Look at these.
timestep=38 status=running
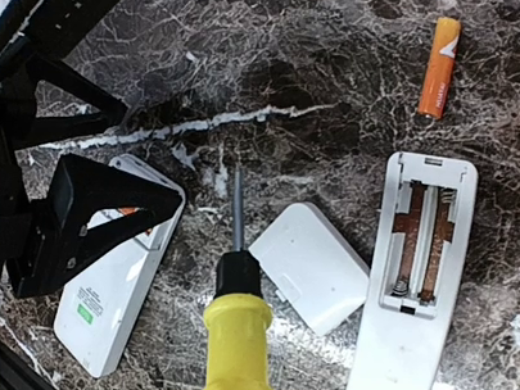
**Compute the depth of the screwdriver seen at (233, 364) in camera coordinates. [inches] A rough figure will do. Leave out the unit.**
4

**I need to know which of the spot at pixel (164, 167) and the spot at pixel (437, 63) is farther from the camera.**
spot at pixel (164, 167)

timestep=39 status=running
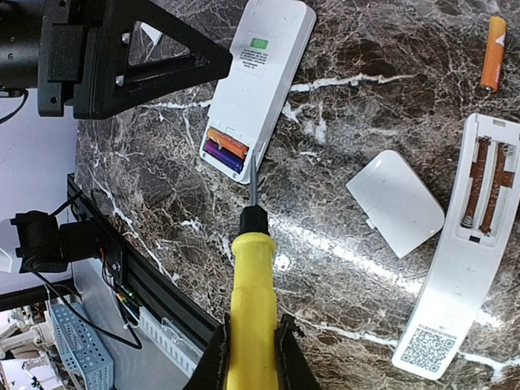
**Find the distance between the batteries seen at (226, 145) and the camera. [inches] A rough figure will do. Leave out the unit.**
8

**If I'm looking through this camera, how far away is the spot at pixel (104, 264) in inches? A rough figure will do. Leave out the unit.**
15

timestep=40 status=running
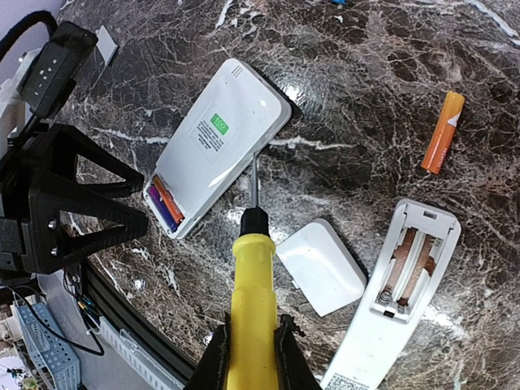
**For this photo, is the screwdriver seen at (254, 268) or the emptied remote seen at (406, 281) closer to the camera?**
screwdriver

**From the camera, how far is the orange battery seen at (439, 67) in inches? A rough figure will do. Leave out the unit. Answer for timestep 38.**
7

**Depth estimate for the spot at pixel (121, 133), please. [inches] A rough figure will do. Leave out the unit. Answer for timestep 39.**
13

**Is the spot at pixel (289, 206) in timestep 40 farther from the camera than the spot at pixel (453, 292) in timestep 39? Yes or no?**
Yes.

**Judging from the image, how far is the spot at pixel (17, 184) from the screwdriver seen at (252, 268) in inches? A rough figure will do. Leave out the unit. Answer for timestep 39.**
24

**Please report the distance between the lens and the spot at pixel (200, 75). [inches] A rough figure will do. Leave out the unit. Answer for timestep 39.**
6

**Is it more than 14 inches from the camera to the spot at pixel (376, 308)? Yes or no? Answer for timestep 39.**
No.

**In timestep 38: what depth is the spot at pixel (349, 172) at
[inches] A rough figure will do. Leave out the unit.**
8

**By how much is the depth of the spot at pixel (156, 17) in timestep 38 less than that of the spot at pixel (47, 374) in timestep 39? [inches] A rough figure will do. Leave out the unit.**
72

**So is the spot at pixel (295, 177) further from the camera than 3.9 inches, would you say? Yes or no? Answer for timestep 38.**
Yes.

